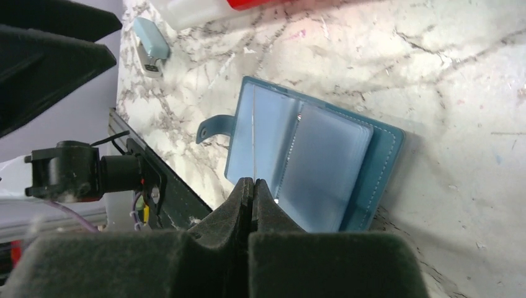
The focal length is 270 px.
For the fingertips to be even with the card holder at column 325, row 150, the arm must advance 2.7 centimetres.
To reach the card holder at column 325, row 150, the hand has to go right.
